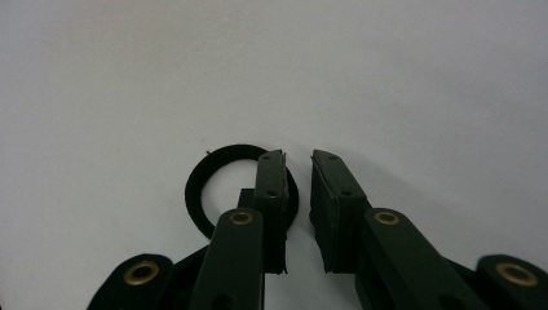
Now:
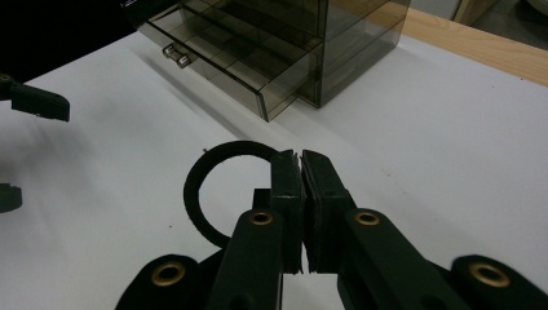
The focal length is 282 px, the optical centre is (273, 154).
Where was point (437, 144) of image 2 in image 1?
out of view
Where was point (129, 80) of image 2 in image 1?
out of view
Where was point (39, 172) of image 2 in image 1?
out of view
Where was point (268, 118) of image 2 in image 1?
out of view
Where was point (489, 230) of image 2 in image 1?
out of view
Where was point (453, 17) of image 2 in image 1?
out of view
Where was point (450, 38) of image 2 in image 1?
out of view
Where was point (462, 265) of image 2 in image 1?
on the gripper
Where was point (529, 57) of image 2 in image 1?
out of view
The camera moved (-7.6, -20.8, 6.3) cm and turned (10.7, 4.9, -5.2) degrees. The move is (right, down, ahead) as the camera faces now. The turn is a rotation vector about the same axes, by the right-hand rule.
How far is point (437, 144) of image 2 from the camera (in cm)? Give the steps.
Same point in image 1: out of view, so can't triangulate
Depth by eye ≈ 23.3 cm
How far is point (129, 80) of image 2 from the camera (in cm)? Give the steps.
Same point in image 1: out of view, so can't triangulate
Depth by eye ≈ 32.7 cm
